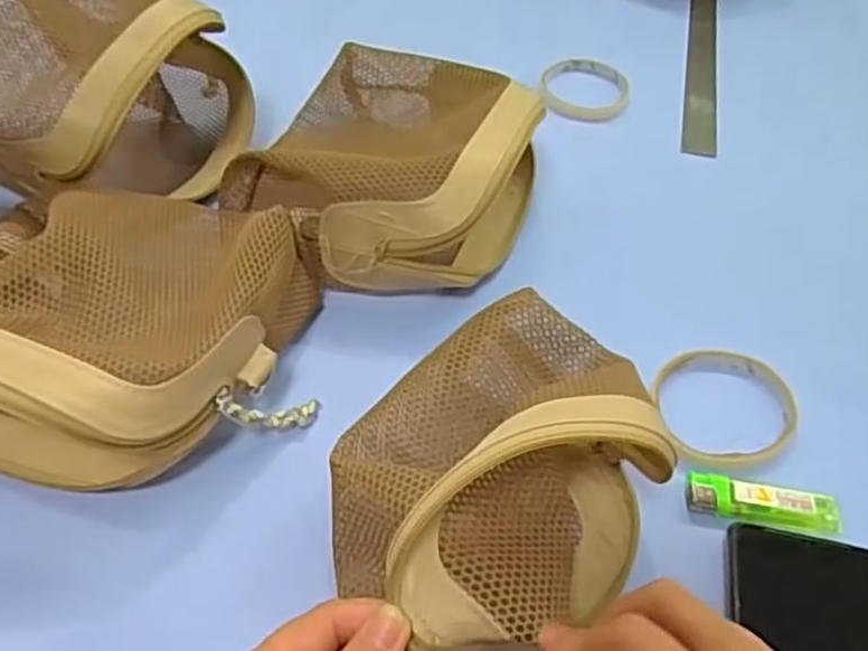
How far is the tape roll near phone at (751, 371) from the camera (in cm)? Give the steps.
Edges: (656, 407), (798, 407)
Physical size parallel to the image plane ≈ 8.4 cm
Size in the image = 798 − 656 = 142 px
Focal length ≈ 760 px
Distance from the camera = focal length × physical size ÷ size in the image = 760 × 8.4 ÷ 142 = 45.0 cm
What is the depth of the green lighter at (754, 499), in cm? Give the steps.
Edges: (686, 489), (841, 518)
Physical size parallel to the image plane ≈ 8.4 cm
Size in the image = √((841 − 686)² + (518 − 489)²) = 158 px
Distance from the camera = focal length × physical size ÷ size in the image = 760 × 8.4 ÷ 158 = 40.4 cm
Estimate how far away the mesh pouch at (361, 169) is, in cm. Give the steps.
Edges: (221, 181), (535, 179)
Physical size parallel to the image plane ≈ 21.5 cm
Size in the image = √((535 − 221)² + (181 − 179)²) = 314 px
Distance from the camera = focal length × physical size ÷ size in the image = 760 × 21.5 ÷ 314 = 52.0 cm
